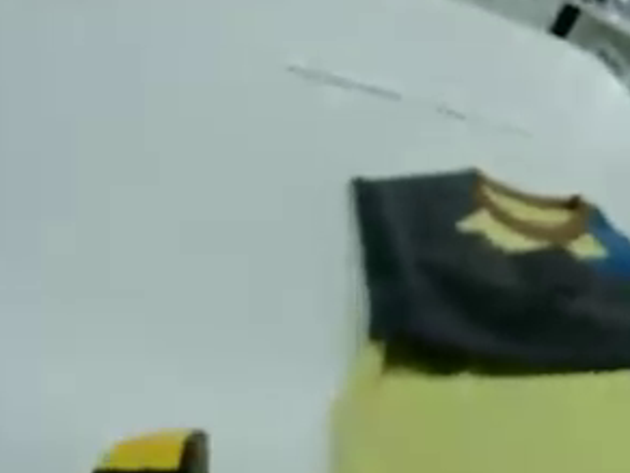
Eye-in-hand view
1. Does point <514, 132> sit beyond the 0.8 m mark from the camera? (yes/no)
no
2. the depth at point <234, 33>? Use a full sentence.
Measured from the camera, point <234, 33> is 0.506 m away.
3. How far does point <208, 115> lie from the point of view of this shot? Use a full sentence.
The distance from the camera to point <208, 115> is 0.381 m.
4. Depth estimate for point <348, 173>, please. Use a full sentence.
The range from the camera to point <348, 173> is 0.367 m.
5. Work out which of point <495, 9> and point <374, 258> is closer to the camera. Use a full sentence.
Measured from the camera, the closer of point <495, 9> and point <374, 258> is point <374, 258>.
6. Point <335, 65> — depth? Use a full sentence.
The z-distance from the camera to point <335, 65> is 0.500 m.
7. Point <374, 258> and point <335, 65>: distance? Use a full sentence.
Between point <374, 258> and point <335, 65>, the distance is 0.290 m.
